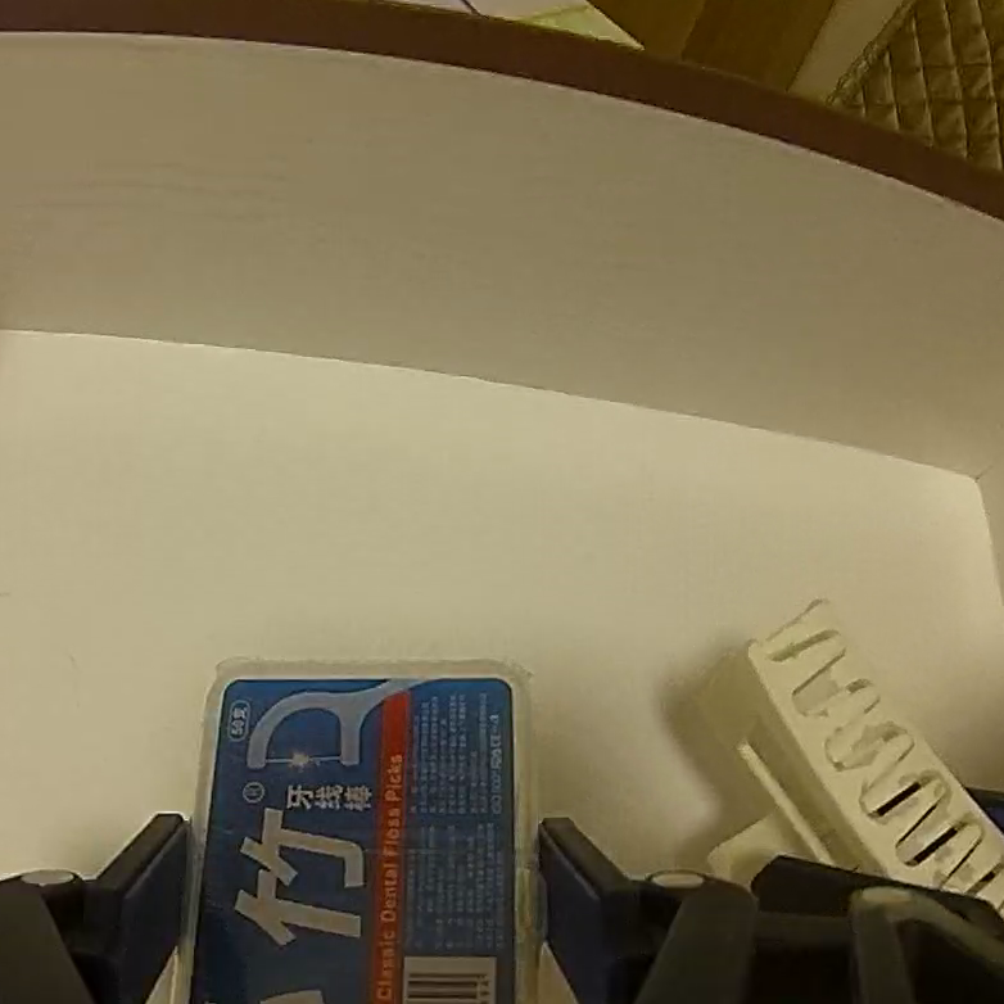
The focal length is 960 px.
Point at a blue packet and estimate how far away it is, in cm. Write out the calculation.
Location: (363, 935)
Opposite edges: (198, 882), (528, 882)
Size in the image = 528 - 198 = 330 px
Physical size ≈ 4.9 cm
Depth = focal length · physical size / size in the image = 960 · 4.9 / 330 = 14.3 cm
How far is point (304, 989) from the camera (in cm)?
13.0
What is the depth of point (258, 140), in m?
0.189
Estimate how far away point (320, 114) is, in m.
0.182
